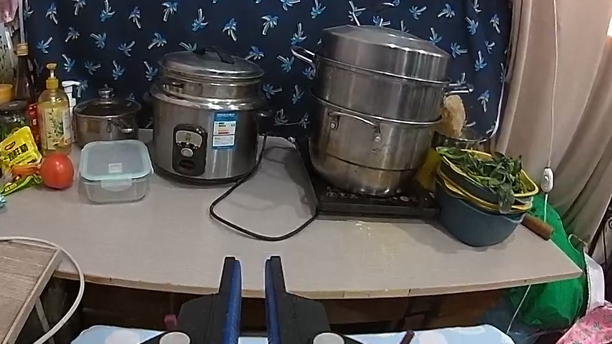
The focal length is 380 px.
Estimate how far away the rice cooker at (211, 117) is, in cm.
82.2
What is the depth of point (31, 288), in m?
0.445
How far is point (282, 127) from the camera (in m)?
1.140
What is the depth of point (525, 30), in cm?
83.7
